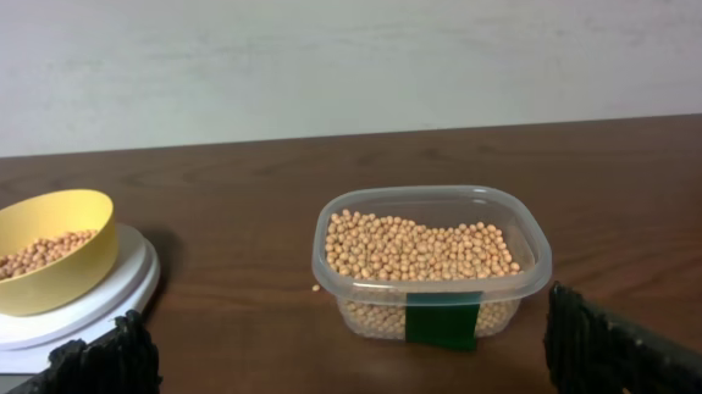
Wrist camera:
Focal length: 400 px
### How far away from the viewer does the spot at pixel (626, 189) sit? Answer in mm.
The depth is 448 millimetres.

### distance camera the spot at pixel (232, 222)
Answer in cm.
The spot at pixel (232, 222) sits about 44.1 centimetres away.

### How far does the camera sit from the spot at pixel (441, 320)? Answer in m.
0.265 metres from the camera.

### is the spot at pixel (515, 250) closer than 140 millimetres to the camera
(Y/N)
N

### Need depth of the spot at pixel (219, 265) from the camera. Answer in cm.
Estimated at 38.1 centimetres.

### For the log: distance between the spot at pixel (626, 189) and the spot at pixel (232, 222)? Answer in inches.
It comes to 17.4 inches.

